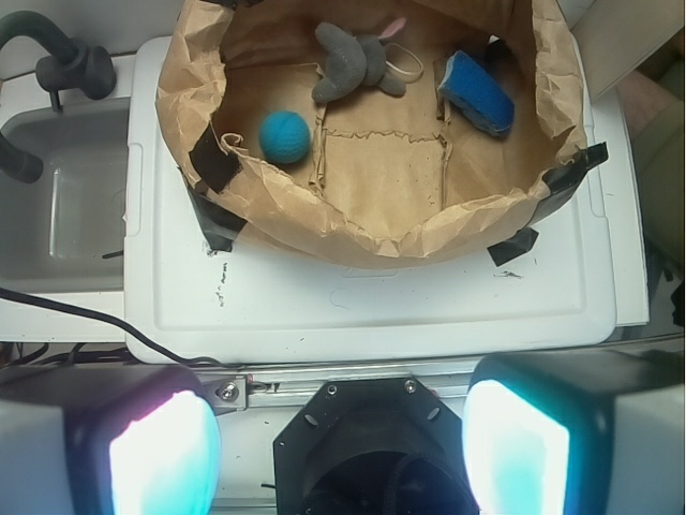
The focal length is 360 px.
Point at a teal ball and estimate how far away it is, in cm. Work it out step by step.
Location: (284, 137)
Opposite edges: (258, 137), (310, 137)
Apparent size = 310 - 258 = 52 px
True size ≈ 4.2 cm
Depth = focal length × true size / apparent size = 360 × 4.2 / 52 = 29.1 cm
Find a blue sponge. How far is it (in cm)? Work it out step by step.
Location: (478, 94)
Opposite edges: (446, 66), (509, 126)
Apparent size = √((509 - 446)² + (126 - 66)²) = 87 px
True size ≈ 7.1 cm
Depth = focal length × true size / apparent size = 360 × 7.1 / 87 = 29.4 cm
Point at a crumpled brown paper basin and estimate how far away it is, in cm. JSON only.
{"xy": [354, 241], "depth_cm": 16.7}
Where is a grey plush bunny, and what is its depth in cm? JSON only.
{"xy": [354, 59], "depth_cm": 27.0}
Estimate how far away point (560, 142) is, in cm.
20.0
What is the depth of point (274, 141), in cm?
27.4
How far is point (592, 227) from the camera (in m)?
0.296
